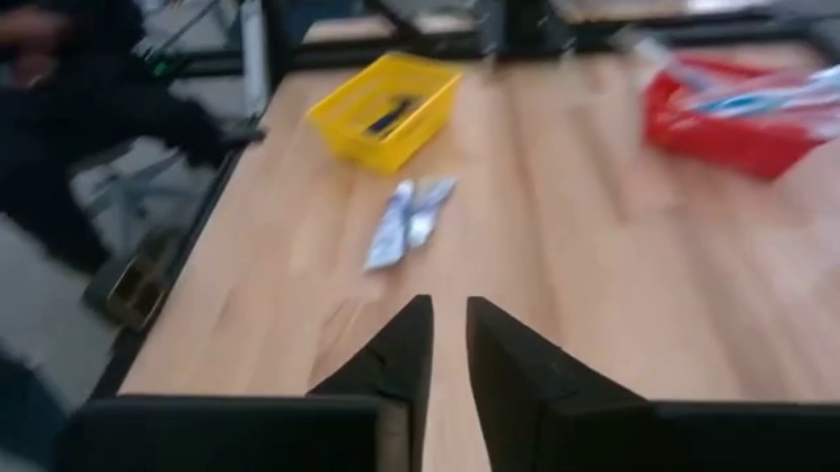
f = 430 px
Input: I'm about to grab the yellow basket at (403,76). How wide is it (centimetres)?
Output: It measures about 16.5 centimetres.
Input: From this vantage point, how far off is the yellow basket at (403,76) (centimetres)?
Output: The yellow basket at (403,76) sits about 52.6 centimetres away.
